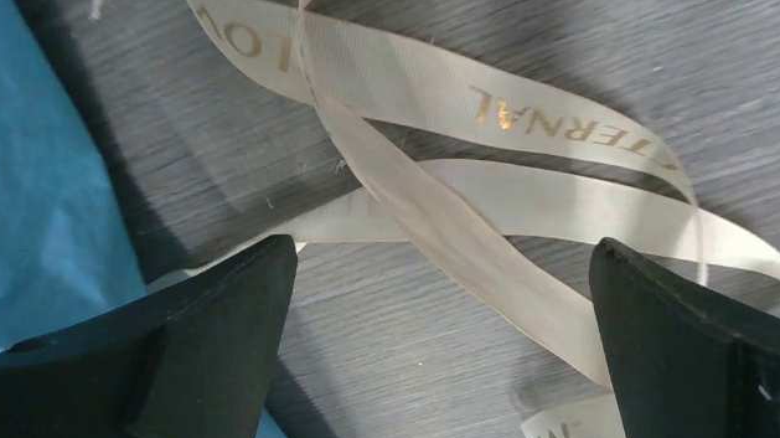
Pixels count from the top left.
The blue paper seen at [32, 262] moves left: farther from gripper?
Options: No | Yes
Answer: Yes
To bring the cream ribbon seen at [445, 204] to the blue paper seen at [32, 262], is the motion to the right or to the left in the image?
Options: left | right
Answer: left
